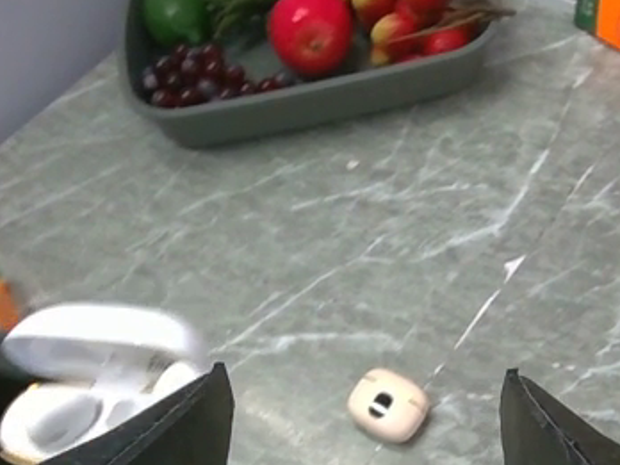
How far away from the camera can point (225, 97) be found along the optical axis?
66.0 cm

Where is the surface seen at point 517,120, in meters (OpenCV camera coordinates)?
(0.188, -0.101, 0.631)

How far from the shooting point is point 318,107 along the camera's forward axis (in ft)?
2.095

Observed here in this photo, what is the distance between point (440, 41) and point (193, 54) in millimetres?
234

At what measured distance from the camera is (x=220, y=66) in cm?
67.3

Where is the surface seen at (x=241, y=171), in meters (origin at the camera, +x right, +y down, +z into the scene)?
(-0.061, -0.054, 0.661)

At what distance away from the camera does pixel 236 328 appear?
56.2 centimetres

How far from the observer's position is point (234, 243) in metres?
0.613

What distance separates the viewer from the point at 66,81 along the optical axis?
820 millimetres

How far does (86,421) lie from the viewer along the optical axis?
178 millimetres

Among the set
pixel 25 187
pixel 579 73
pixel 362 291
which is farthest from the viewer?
pixel 25 187

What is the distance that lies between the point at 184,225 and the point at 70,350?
461 mm

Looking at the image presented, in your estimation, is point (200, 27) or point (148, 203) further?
point (200, 27)

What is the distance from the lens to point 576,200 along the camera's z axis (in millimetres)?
566

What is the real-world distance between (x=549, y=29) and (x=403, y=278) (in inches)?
12.48

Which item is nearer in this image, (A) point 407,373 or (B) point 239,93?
(A) point 407,373

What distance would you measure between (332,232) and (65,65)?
0.395m

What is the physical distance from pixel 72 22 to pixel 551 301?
58.3cm

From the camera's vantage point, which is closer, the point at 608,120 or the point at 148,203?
the point at 608,120

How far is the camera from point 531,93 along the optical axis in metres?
0.647

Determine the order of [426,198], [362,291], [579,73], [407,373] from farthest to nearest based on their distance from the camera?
[579,73] → [426,198] → [362,291] → [407,373]

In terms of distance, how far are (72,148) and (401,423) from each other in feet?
1.468

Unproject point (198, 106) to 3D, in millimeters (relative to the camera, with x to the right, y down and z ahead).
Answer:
(-98, -112, 658)
